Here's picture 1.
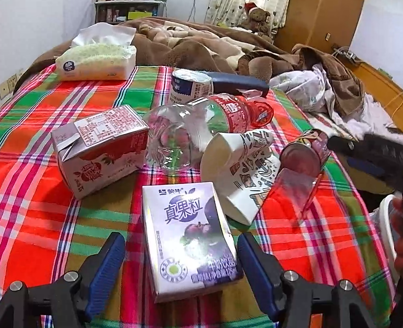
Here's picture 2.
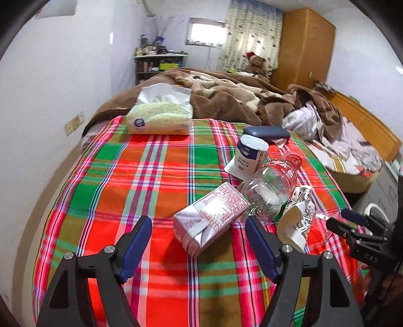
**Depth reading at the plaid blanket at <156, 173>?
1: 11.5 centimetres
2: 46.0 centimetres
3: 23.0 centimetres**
3: 23.0 centimetres

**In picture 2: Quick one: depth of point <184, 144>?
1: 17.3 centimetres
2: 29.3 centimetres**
2: 29.3 centimetres

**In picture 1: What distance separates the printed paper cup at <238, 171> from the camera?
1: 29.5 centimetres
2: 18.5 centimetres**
2: 18.5 centimetres

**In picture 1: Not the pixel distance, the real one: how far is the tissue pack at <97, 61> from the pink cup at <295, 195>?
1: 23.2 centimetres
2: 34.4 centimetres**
2: 34.4 centimetres

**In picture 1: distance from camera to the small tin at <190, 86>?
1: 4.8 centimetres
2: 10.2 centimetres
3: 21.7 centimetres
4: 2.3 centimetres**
3: 21.7 centimetres

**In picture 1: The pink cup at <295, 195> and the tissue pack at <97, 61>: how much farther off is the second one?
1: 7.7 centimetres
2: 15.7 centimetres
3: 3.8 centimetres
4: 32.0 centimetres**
1: 7.7 centimetres

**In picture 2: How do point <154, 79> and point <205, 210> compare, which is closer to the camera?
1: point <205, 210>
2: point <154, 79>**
1: point <205, 210>

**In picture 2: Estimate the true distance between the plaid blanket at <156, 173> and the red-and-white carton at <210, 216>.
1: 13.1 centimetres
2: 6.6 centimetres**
1: 13.1 centimetres

